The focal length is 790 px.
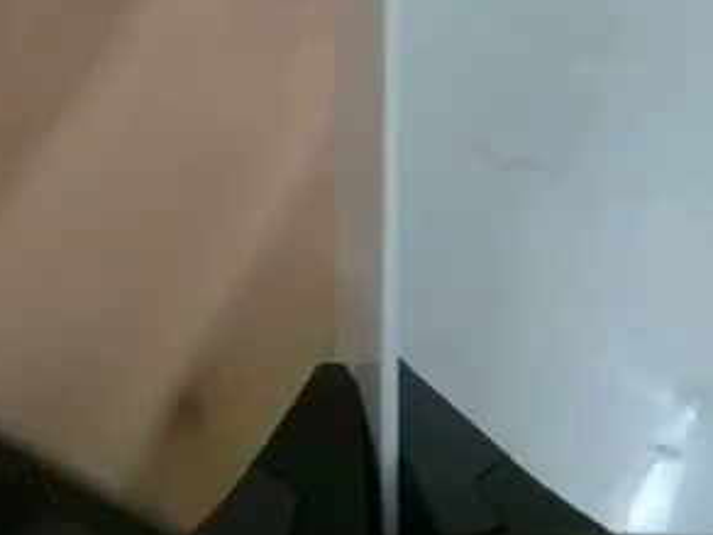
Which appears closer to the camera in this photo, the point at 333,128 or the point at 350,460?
the point at 350,460

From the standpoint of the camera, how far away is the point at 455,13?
21.1 cm

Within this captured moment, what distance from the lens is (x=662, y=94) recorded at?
0.22 m

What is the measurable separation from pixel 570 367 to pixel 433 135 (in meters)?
0.07

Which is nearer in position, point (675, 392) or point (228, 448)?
point (675, 392)

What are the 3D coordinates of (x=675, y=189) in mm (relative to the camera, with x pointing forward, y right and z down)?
(216, 82, -20)

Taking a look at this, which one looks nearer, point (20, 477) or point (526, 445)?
point (526, 445)

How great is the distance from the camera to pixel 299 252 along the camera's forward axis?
0.32 meters

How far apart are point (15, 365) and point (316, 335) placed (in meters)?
0.12

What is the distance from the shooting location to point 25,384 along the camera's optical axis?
265 millimetres

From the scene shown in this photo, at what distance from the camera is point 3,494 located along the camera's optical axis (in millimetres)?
257

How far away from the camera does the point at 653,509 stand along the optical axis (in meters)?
0.19

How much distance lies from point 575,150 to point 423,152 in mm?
41

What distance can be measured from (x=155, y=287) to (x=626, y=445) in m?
0.17

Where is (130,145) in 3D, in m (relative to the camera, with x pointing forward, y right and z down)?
(0.297, -0.088, -0.047)

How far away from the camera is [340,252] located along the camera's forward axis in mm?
331

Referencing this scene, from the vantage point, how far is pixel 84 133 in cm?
28.9
